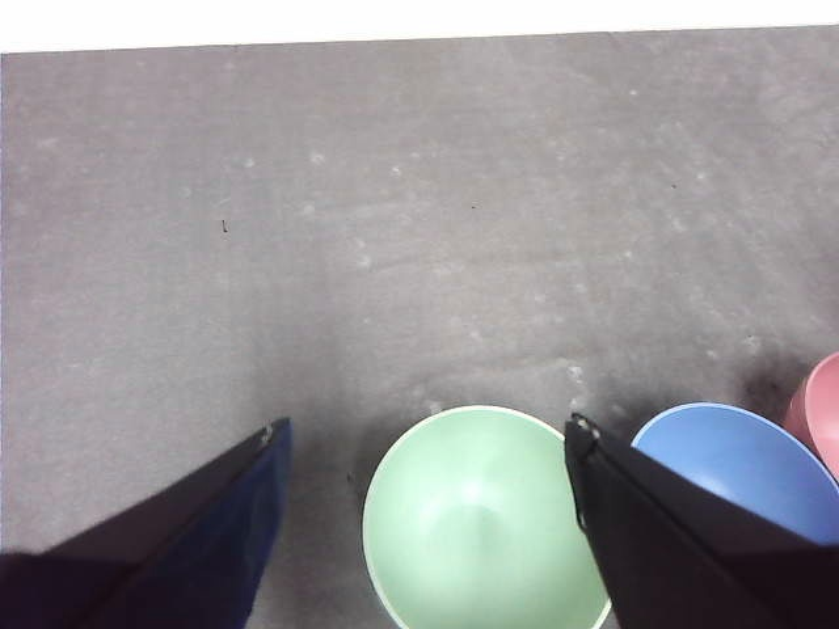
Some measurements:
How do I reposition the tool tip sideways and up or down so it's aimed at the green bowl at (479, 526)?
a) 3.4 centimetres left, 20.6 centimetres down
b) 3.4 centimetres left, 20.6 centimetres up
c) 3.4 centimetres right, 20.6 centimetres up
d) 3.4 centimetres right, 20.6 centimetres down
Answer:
d) 3.4 centimetres right, 20.6 centimetres down
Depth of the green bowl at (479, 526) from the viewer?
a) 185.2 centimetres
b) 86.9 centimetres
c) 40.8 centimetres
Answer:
c) 40.8 centimetres
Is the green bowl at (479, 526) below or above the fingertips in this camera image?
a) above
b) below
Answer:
b) below
